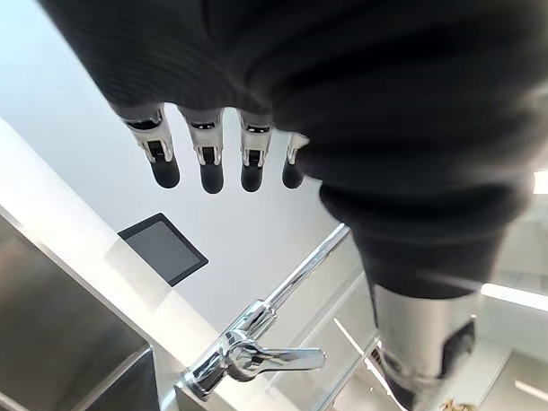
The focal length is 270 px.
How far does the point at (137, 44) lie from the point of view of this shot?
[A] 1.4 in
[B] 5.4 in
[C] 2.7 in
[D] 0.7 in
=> C
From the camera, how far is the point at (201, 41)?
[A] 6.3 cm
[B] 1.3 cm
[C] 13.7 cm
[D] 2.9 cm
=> A
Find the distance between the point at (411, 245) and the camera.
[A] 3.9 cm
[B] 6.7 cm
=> B
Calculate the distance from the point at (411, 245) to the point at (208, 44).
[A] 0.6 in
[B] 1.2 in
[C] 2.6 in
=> C
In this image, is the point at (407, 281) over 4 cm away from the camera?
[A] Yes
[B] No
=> A
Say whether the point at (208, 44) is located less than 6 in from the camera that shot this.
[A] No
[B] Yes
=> B
